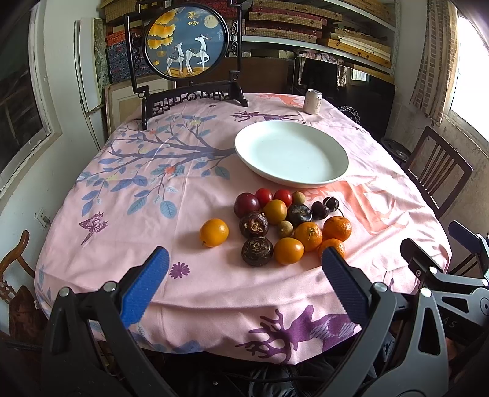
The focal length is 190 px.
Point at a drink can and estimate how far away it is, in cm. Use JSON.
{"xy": [313, 101], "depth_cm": 59.4}
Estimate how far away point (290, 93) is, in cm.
121.9
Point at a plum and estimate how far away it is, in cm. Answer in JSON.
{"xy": [247, 205], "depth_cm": 27.0}
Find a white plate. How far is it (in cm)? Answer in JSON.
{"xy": [254, 153], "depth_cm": 40.4}
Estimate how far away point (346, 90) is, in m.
1.138
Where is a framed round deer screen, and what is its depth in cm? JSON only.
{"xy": [186, 43], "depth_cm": 45.4}
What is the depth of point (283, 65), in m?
1.091
